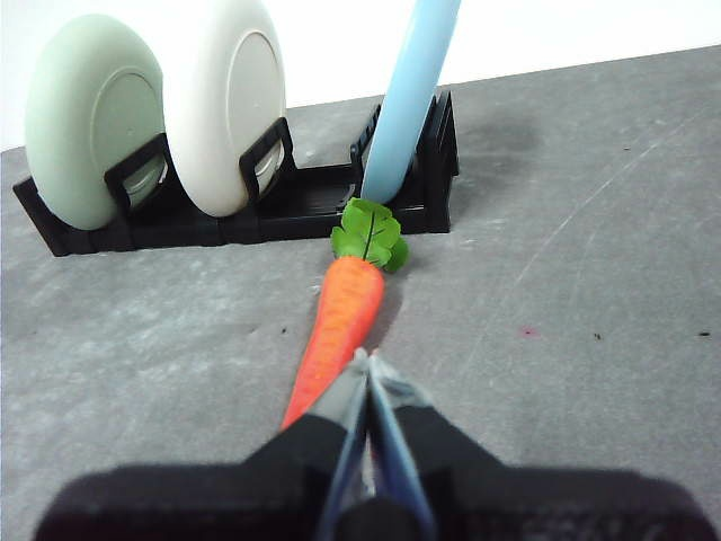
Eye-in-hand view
Robot self-check: advance 300 mm in gripper direction; still short of the carrot at (341, 322)?
A: No
B: Yes
A: No
Is the carrot at (341, 322) on the gripper's right or left side?
A: left
B: right
A: left
